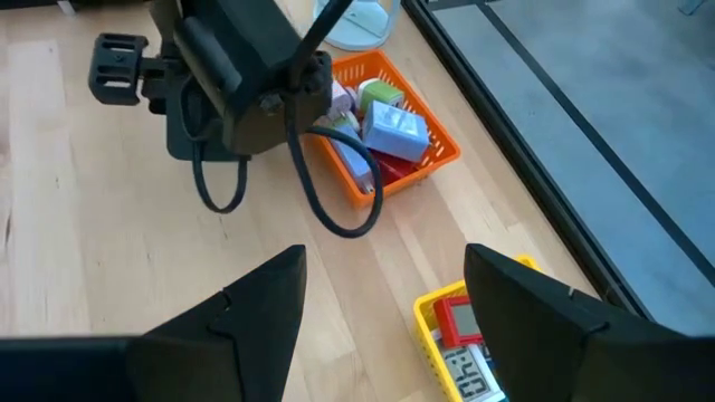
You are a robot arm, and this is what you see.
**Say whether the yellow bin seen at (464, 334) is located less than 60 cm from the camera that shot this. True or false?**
true

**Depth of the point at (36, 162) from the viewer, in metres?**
about 0.334 m

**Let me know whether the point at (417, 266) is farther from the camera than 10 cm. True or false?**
true

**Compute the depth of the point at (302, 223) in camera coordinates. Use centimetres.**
about 34.5 cm

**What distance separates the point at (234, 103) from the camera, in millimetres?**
about 163 mm

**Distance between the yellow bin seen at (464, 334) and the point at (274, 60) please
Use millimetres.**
about 225 mm

